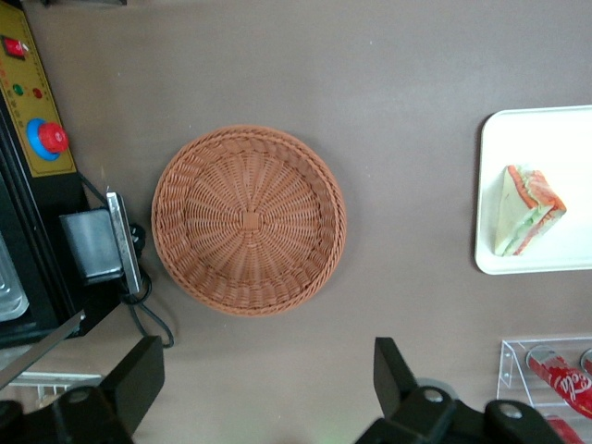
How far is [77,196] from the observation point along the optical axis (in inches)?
21.73

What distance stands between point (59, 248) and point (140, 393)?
1.492 ft

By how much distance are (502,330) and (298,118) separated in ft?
1.687

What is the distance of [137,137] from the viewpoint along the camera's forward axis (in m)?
0.559

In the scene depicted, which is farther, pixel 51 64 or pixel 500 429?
pixel 51 64

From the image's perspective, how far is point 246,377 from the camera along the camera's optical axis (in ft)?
2.166

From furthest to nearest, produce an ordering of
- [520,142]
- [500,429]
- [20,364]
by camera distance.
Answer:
[520,142]
[20,364]
[500,429]

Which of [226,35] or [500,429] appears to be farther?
[226,35]

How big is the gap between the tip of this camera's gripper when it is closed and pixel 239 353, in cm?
52.5

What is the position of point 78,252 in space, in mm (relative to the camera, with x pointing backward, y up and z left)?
(-529, -37, 327)

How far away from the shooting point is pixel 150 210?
58.6 cm

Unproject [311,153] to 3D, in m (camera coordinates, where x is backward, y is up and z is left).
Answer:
(-0.507, 0.104, -0.018)

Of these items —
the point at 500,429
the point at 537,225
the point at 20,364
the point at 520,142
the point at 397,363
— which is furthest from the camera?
the point at 520,142

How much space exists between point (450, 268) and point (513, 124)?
24.8cm

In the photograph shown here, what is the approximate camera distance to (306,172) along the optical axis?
0.544 meters

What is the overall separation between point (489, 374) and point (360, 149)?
47.9cm

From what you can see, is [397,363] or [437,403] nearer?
[437,403]

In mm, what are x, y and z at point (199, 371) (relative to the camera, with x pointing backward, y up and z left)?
(-657, -266, 183)

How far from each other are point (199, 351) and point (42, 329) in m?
0.248

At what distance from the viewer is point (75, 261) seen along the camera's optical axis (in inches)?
20.71

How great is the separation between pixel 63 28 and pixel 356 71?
1.429ft

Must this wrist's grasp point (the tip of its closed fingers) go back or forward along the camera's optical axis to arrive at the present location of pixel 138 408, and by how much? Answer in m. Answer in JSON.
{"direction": "back", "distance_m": 0.039}

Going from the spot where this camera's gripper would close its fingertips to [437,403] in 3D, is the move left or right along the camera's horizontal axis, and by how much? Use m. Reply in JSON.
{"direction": "right", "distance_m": 0.051}

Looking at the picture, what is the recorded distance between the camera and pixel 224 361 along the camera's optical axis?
0.652 m

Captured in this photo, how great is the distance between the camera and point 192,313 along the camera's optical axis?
2.066 ft

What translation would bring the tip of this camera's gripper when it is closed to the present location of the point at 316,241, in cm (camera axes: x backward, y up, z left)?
(-41.4, 2.8, -4.1)

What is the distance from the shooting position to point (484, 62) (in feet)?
1.750
